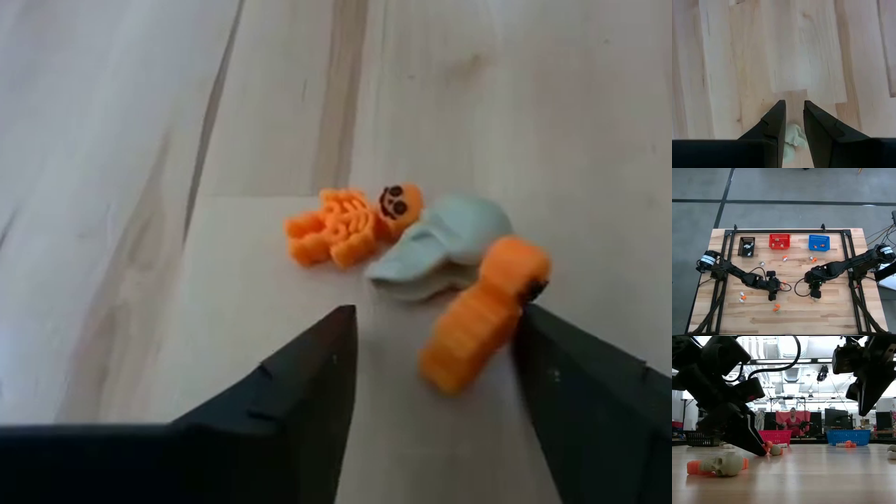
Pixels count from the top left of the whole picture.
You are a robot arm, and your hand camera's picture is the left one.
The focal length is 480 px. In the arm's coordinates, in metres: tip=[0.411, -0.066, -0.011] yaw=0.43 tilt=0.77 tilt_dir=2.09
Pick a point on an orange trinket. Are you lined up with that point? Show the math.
Orange trinket: at (483, 312)
Spot straight below the gripper: (438, 327)
Error right in the image ≈ 0.009 m
Error up in the image ≈ -0.002 m
Image right, in the arm's axes = (cos(yaw), sin(yaw)) = (cos(0.43), sin(0.43)) = (0.909, 0.417)
Image up, in the arm's axes = (-sin(yaw), cos(yaw)) = (-0.417, 0.909)
Move = error right × image right + error up × image up = 0.009 × (0.909, 0.417) + (-0.002) × (-0.417, 0.909) = (0.009, 0.002) m
New position = tip + move = (0.411, -0.066) + (0.009, 0.002) = (0.420, -0.064) m
Distance to move = √(0.009² + 0.002²) = 0.009 m
Lined up (within 0.02 m)? 0.009 < 0.02, so yes
